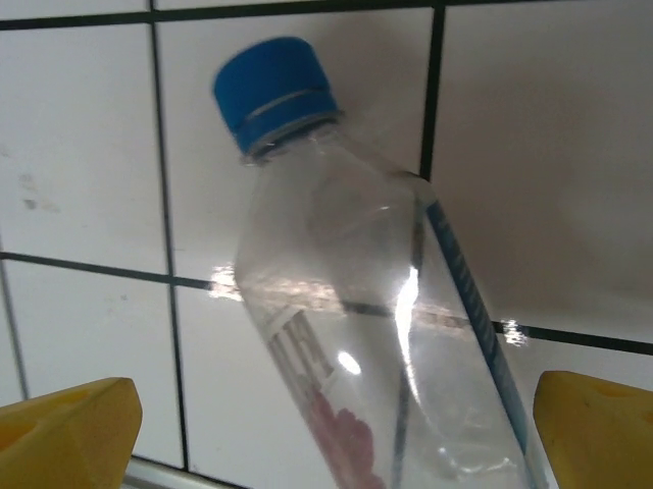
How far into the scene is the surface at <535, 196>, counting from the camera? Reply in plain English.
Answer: It's about 0.122 m away.
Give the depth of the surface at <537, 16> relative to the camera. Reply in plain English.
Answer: Around 0.110 m.
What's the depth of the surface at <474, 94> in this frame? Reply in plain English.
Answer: 0.120 m, roughly.
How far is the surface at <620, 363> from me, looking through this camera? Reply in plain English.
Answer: Around 0.127 m.
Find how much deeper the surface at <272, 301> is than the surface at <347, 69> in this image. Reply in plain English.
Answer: Depth difference is 0.024 m.
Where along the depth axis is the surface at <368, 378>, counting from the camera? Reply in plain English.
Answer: About 0.149 m.
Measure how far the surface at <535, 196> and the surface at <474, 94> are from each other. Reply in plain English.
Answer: Close to 0.036 m.
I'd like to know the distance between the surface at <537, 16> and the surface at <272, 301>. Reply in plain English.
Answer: approx 0.122 m
